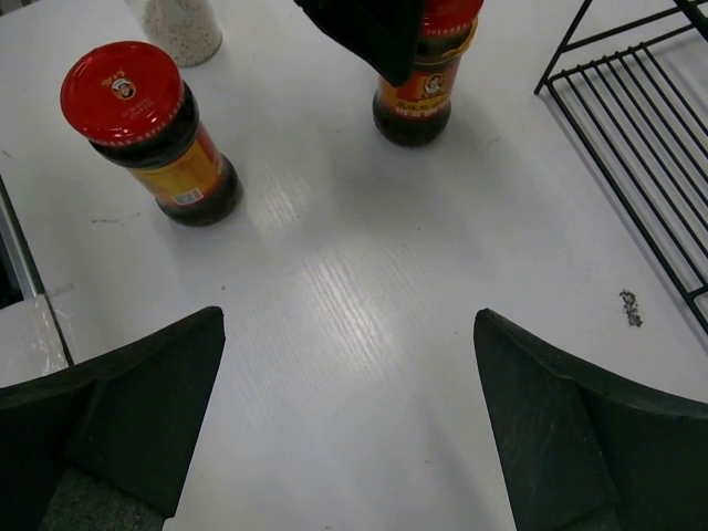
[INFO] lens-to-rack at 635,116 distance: 38.0 cm
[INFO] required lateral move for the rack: Right
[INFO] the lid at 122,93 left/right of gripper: Left
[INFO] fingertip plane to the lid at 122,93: 14.0 cm
